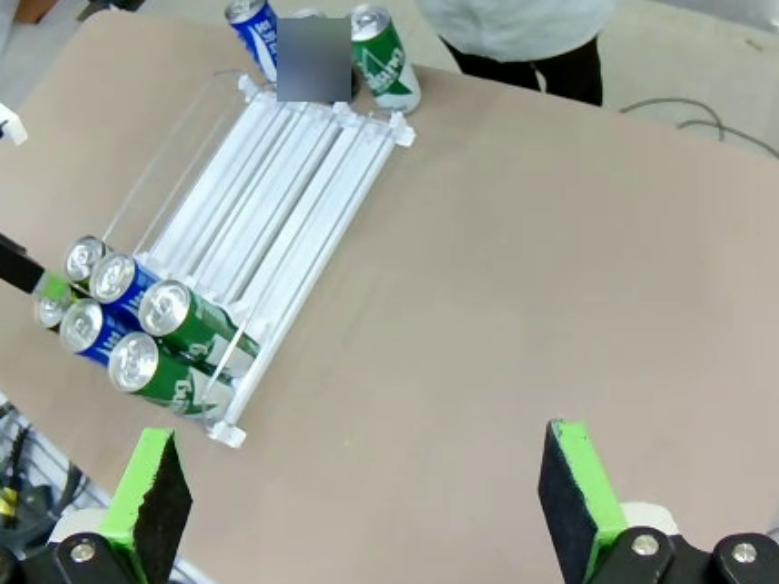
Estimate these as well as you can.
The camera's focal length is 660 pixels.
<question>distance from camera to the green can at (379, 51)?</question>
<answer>64.6 cm.</answer>
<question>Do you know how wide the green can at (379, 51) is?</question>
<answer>5.0 cm.</answer>
